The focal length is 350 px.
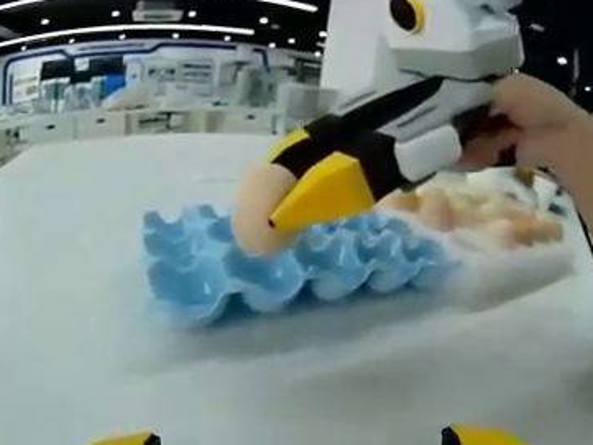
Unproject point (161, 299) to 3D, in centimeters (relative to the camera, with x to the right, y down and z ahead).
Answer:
(-7.5, 4.1, 17.9)

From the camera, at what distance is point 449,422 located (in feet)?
0.457

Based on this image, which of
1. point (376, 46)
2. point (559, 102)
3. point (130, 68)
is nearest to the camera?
point (559, 102)

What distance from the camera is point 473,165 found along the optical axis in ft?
0.676

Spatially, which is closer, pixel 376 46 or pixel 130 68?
pixel 376 46

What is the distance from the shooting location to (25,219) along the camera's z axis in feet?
1.043

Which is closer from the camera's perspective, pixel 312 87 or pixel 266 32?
pixel 312 87

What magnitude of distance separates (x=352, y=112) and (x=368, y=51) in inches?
130.32

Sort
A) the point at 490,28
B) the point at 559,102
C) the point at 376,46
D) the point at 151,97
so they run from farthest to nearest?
the point at 376,46 → the point at 151,97 → the point at 559,102 → the point at 490,28

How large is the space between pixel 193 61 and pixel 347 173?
608.6 centimetres

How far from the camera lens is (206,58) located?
5.319m

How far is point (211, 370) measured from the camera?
0.528ft

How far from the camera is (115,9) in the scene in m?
4.641

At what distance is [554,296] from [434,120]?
0.267 metres

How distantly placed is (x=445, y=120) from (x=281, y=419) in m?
0.160

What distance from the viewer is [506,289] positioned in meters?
0.277

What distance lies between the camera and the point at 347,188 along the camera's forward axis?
155 millimetres

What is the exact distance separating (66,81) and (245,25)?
9.965 ft

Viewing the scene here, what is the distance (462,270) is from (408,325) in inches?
2.91

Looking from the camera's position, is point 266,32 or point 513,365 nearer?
point 513,365

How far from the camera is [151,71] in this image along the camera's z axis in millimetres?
5210

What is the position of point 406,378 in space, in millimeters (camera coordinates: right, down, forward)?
(61, 83, 169)

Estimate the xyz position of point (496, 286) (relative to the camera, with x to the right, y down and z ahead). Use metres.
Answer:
(0.179, 0.052, 0.268)
